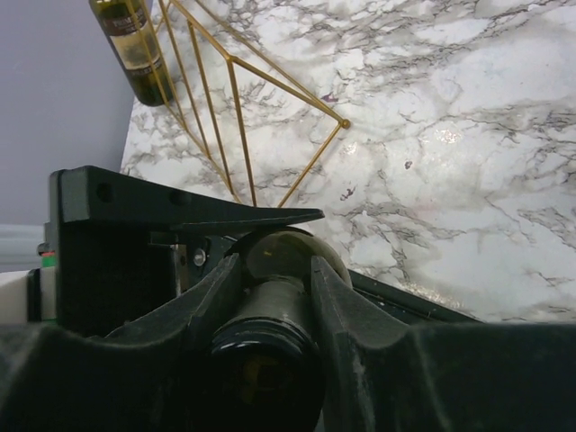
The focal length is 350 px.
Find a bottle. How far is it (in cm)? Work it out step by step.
Pixel: (127, 45)
Edges: (116, 55), (155, 42)
Apparent size = sqrt((155 - 116)**2 + (55 - 42)**2) = 41 px
Physical size ~ 6.7 cm
Depth = focal length * physical size / apparent size = 350 * 6.7 / 41 = 57.2 cm
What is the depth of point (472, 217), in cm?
36.0
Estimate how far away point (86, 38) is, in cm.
71.2
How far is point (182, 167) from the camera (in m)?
0.662
